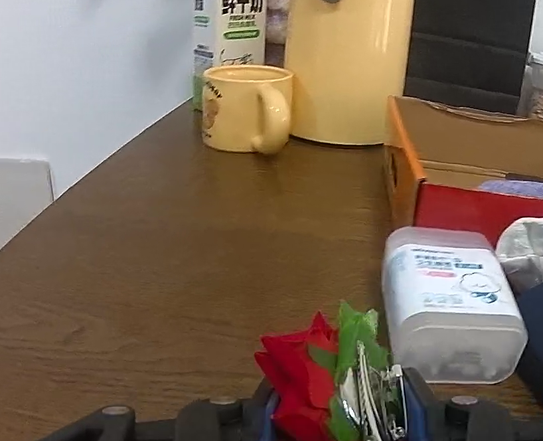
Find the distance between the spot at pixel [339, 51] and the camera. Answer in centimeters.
49.2cm
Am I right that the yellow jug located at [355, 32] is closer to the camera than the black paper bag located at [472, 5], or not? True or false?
True
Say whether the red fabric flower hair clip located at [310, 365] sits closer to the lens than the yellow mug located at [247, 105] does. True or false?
True
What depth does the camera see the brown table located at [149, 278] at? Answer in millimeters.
305mm
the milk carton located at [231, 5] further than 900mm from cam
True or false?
False
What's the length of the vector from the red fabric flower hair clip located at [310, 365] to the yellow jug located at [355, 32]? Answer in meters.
0.433m
